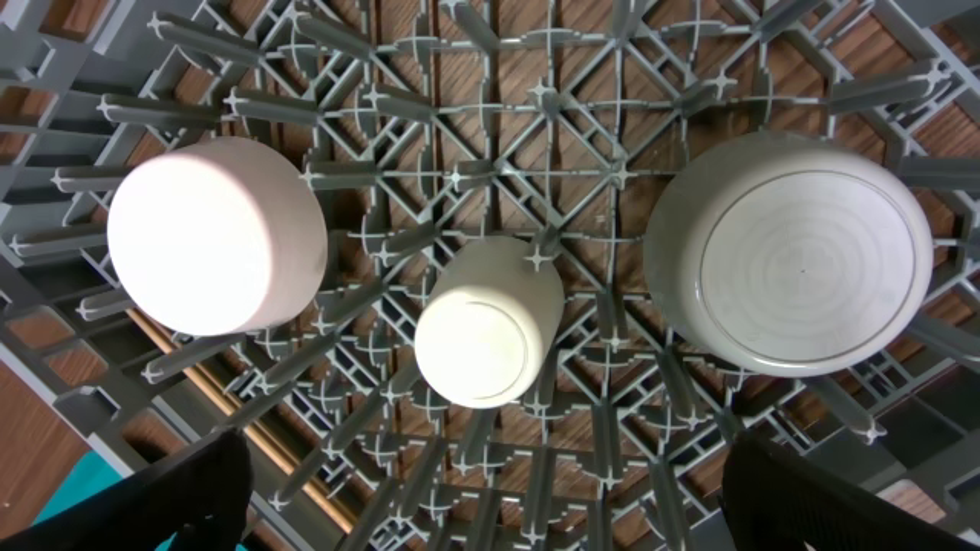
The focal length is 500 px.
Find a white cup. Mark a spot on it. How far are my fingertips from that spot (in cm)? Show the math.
Where the fingertips would meet: pixel (484, 456), depth ≈ 9.5 cm
White cup: pixel (216, 216), depth ≈ 25.3 cm
Ahead = object depth - fingertip depth = 25.3 - 9.5 = 15.8 cm
Right of the fingertips ≈ -13.7 cm
Down from the fingertips ≈ -6.4 cm
Distance = √(ahead² + right² + down²) = √(15.8² + (-13.7)² + (-6.4)²) = 21.9 cm
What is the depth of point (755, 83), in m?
0.267
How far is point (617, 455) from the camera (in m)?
0.272
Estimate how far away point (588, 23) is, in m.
0.278
